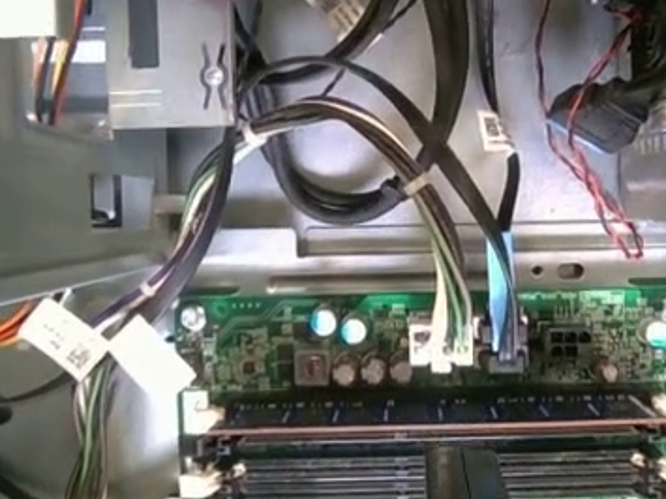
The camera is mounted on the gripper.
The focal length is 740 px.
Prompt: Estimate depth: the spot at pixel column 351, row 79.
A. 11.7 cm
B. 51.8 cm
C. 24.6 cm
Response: C

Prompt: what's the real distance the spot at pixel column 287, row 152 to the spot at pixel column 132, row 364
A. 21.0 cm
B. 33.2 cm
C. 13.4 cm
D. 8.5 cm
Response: D

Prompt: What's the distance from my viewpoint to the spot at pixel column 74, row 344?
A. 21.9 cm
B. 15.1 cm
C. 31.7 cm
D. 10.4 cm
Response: A

